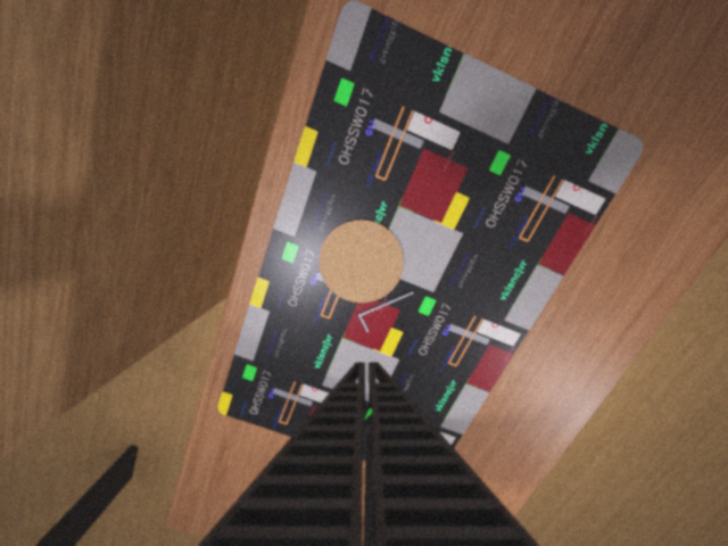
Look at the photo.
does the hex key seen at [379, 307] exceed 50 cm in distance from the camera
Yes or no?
No

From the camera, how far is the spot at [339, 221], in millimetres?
Approximately 321 mm.

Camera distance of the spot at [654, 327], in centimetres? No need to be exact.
That's 35 cm.

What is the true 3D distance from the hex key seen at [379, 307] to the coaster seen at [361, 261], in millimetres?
It comes to 65 mm.

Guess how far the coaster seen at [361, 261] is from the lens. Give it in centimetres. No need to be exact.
I'd estimate 33 cm.

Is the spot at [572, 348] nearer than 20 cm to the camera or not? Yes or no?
No

